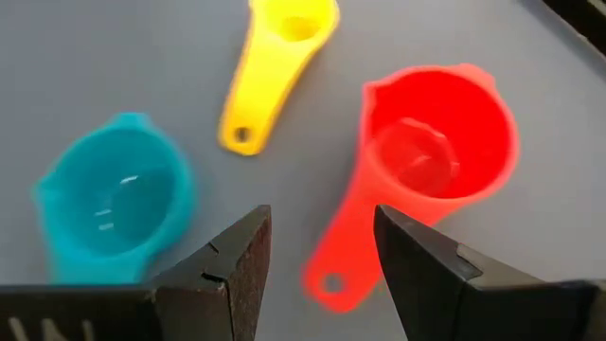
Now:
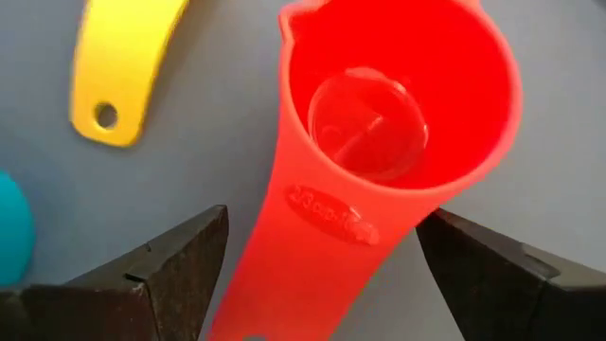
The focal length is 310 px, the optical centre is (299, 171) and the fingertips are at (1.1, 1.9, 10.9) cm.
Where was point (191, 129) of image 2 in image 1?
[295, 149]
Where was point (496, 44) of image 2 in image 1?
[500, 109]
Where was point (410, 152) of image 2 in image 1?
[444, 178]
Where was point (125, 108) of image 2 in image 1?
[254, 131]
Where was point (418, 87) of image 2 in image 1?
[451, 135]
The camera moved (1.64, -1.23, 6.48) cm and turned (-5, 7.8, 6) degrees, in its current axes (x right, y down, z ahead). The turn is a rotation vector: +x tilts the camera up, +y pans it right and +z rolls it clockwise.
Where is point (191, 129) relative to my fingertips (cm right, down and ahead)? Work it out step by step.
Match in image 1: (295, 149)
Lens distortion: small
Without the rotation = (295, 149) rotated by (5, -7.8, -6) degrees = (248, 124)
Disparity in x = 248 − 191 = 57 px
Pixels from centre = 248 − 299 = -51 px
Depth = (focal length × move right − pixels from centre × move ahead) ÷ disparity = (310 × 1.64 − (-51) × 6.48) ÷ 57 = (508.4 − (-330.48)) ÷ 57 = 838.88 ÷ 57 = 14.7 cm
Right of the camera = (x − centre x) × depth ÷ focal length = (191 − 299) × 14.7 ÷ 310 = -5.1 cm
Down from the camera = (y − centre y) × depth ÷ focal length = (129 − 171) × 14.7 ÷ 310 = -2.0 cm
From the fingertips = (right, down, depth) − fingertips = (-5.1, -2.0, 14.7) − (1.1, 1.9, 10.9) = (-6.2, -3.9, 3.8) cm
Would the fingertips close on that exact spot? no
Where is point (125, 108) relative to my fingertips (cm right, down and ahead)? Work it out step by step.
Match in image 1: (254, 131)
Lens distortion: small
Without the rotation = (254, 131) rotated by (5, -7.8, -6) degrees = (203, 109)
Disparity in x = 203 − 125 = 78 px
Pixels from centre = 203 − 299 = -96 px
Depth = (focal length × move right − pixels from centre × move ahead) ÷ disparity = (310 × 1.64 − (-96) × 6.48) ÷ 78 = (508.4 − (-622.08)) ÷ 78 = 1130.48 ÷ 78 = 14.5 cm
Right of the camera = (x − centre x) × depth ÷ focal length = (125 − 299) × 14.5 ÷ 310 = -8.1 cm
Down from the camera = (y − centre y) × depth ÷ focal length = (108 − 171) × 14.5 ÷ 310 = -2.9 cm
From the fingertips = (right, down, depth) − fingertips = (-8.1, -2.9, 14.5) − (1.1, 1.9, 10.9) = (-9.2, -4.8, 3.6) cm
Would the fingertips close on that exact spot? no
